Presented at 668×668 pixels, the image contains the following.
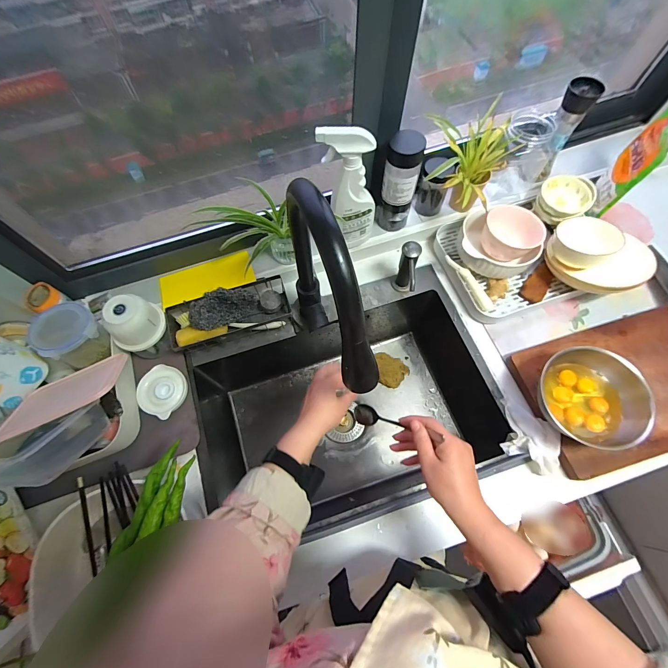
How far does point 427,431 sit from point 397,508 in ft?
0.708

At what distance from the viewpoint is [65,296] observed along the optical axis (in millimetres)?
619

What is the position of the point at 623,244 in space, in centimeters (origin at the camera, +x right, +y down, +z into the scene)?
(53.3, -16.2, 63.8)

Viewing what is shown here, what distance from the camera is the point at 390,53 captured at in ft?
1.617

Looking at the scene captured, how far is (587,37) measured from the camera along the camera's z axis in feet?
3.358

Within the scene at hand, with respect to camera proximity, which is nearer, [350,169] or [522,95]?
[350,169]

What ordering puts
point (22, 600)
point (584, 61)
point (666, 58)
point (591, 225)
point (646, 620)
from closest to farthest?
point (22, 600)
point (591, 225)
point (666, 58)
point (584, 61)
point (646, 620)

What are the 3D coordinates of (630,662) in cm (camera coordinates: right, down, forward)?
(24.6, 27.5, 26.6)

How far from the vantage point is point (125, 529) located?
0.447 metres

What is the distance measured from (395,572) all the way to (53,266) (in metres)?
0.796

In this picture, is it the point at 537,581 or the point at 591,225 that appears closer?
the point at 537,581

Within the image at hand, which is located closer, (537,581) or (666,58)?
(537,581)

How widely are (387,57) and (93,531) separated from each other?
83.7 cm

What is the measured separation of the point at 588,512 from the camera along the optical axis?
2.128 ft

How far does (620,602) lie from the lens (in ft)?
3.921

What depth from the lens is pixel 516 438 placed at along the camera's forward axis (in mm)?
595

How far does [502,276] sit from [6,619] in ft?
3.091

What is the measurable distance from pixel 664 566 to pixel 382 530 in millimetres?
1364

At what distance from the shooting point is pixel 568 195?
29.89 inches

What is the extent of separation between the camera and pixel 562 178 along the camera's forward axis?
0.758 m

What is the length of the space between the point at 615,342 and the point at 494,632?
559mm

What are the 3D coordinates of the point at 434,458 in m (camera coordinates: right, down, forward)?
(0.122, 0.155, 0.396)

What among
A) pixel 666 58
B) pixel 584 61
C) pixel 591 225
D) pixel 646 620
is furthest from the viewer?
pixel 646 620
